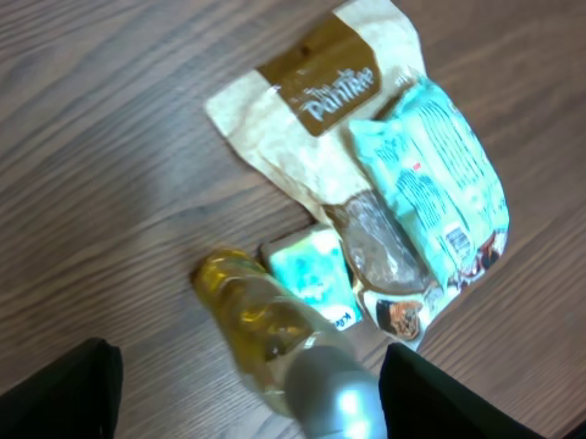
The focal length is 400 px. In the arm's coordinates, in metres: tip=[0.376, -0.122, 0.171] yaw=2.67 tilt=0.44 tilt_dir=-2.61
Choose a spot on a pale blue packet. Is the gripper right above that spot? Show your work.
Pale blue packet: pixel (420, 151)
Going straight down, the gripper lands at: (179, 247)
Gap right in the image ≈ 0.148 m
Gap up in the image ≈ 0.065 m
Image right, in the arm's axes = (cos(yaw), sin(yaw)) = (cos(2.67), sin(2.67)) = (-0.891, 0.454)
Image up, in the arm's axes = (-sin(yaw), cos(yaw)) = (-0.454, -0.891)
Move = gap right × image right + gap up × image up = 0.148 × (-0.891, 0.454) + 0.065 × (-0.454, -0.891) = (-0.161, 0.009) m
Target = tip + move = (0.376, -0.122) + (-0.161, 0.009) = (0.215, -0.113) m
Length of the move = √((-0.161)² + 0.009²) = 0.161 m
Lined up (within 0.02 m)? 0.161 ≥ 0.02, so no
